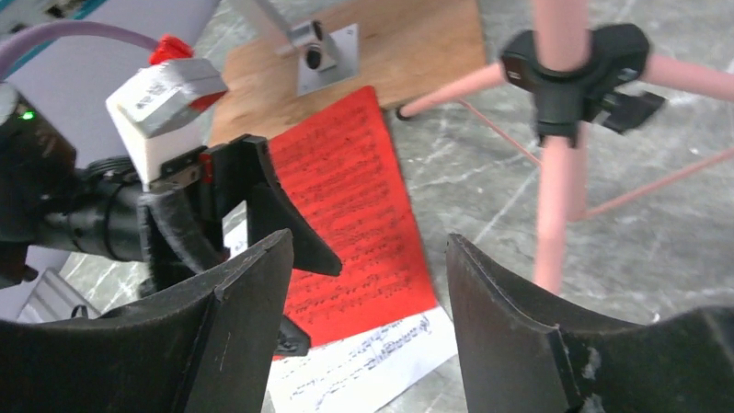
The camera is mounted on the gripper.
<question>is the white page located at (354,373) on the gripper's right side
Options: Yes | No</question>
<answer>No</answer>
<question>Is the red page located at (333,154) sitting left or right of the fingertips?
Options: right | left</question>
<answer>left</answer>
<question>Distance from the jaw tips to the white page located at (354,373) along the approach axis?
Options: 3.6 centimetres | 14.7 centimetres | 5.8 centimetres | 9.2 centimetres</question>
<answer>3.6 centimetres</answer>
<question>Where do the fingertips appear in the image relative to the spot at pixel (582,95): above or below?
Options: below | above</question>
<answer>below</answer>
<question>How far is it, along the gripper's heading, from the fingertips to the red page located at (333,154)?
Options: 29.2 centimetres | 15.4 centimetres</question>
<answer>29.2 centimetres</answer>
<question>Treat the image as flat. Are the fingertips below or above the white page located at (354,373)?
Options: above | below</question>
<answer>above</answer>
